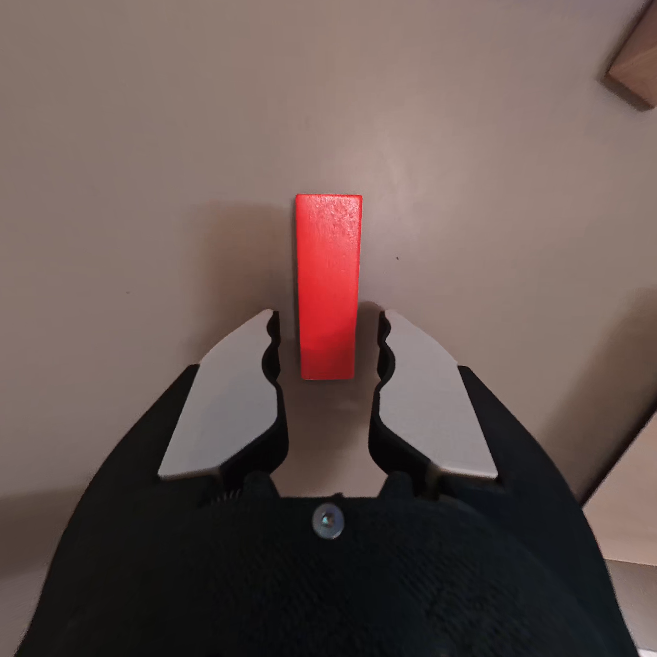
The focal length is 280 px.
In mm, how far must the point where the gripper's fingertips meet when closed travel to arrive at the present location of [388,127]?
89

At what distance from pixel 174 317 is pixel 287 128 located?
0.109m

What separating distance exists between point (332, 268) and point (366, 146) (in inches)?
2.25

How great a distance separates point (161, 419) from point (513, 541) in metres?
0.082

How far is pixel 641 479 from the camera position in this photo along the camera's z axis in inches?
7.69

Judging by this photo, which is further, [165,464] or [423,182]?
[423,182]

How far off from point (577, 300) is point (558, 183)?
0.065 metres

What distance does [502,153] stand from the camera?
128mm

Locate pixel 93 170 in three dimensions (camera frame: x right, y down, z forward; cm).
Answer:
(-10.7, -7.2, 12.5)

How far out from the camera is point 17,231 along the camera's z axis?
13.3 cm

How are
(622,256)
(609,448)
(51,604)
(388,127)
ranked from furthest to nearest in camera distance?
(609,448) → (622,256) → (388,127) → (51,604)

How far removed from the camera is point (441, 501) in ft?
0.202

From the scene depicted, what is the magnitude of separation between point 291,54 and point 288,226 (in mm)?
66

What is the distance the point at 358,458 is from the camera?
188 millimetres

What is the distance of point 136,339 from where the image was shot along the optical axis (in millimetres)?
154

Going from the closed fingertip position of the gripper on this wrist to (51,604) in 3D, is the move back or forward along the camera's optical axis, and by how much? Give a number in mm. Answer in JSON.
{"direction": "back", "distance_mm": 101}

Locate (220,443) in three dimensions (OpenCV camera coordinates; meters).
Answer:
(-0.026, 0.028, 0.067)

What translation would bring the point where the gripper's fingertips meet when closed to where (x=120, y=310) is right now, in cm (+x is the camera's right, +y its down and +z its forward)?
(-11.2, -0.2, 0.3)

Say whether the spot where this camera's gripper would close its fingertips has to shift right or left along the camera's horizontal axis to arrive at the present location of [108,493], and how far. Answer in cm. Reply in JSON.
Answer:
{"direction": "left", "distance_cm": 4.6}

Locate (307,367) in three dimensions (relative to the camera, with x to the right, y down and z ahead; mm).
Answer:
(-11, 21, 146)

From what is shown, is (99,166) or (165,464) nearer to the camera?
(165,464)

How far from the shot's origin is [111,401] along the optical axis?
0.546 ft

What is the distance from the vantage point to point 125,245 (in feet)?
0.448

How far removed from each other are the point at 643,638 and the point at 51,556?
21.83 inches

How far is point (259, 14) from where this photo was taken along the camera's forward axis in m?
0.109

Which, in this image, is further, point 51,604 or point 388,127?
point 388,127

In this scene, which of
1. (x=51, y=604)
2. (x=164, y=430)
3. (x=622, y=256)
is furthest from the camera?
(x=622, y=256)
